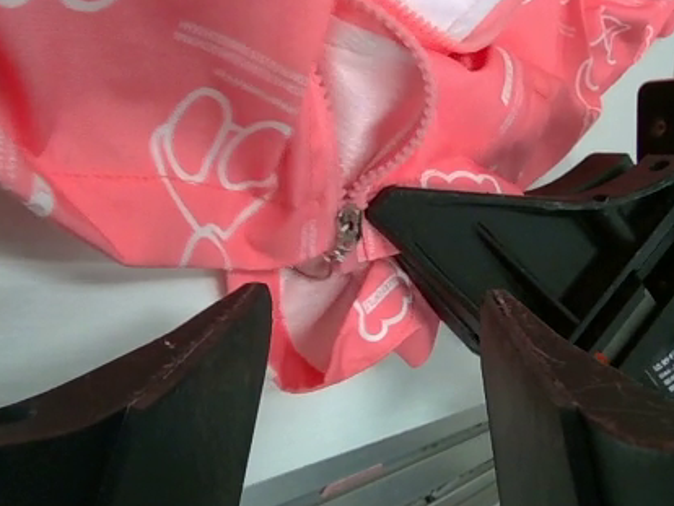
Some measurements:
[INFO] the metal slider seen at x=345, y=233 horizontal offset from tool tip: 1.0cm to the left
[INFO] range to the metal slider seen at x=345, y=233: 19.5cm
